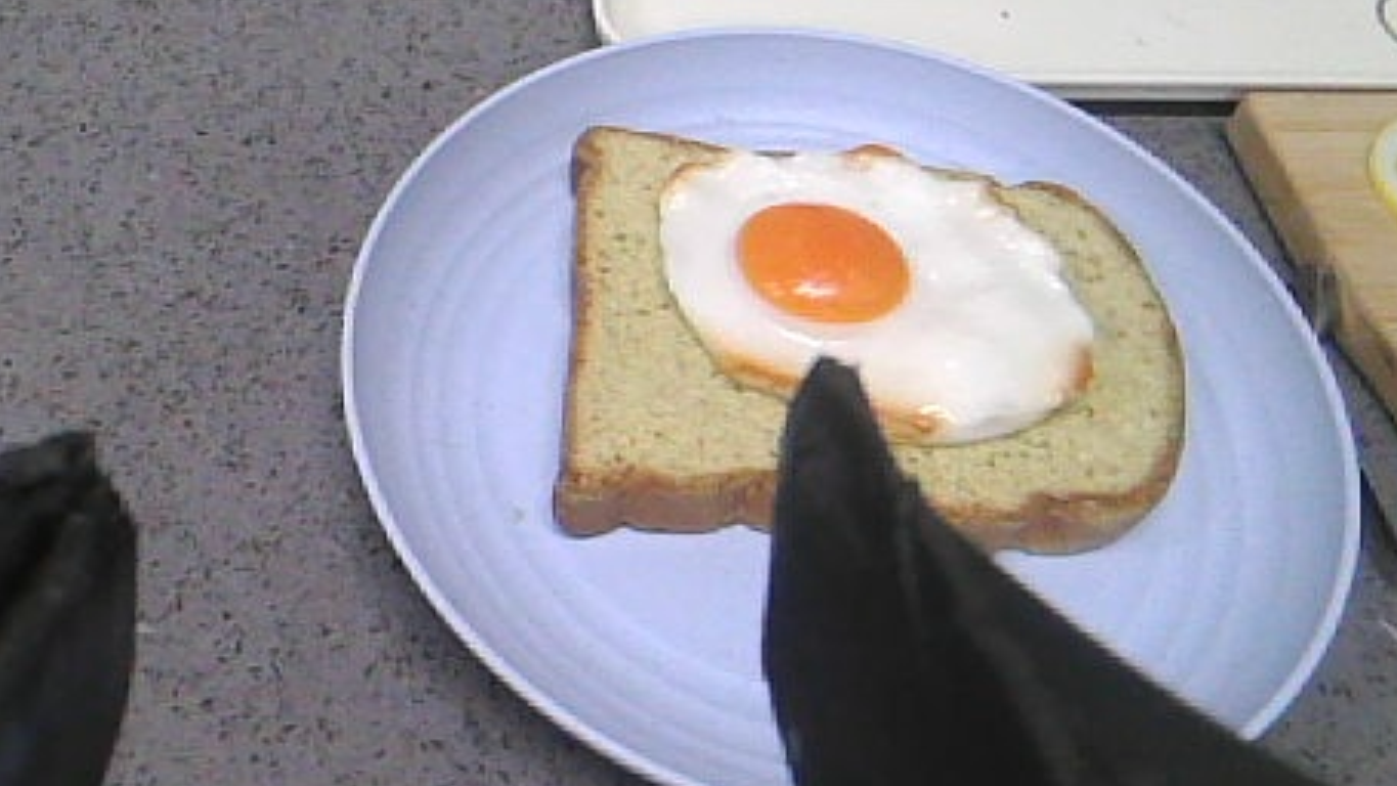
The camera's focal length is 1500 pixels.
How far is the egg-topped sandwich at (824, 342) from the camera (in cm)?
34.7
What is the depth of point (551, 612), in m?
0.32
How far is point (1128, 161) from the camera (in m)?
0.39
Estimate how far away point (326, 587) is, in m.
0.34
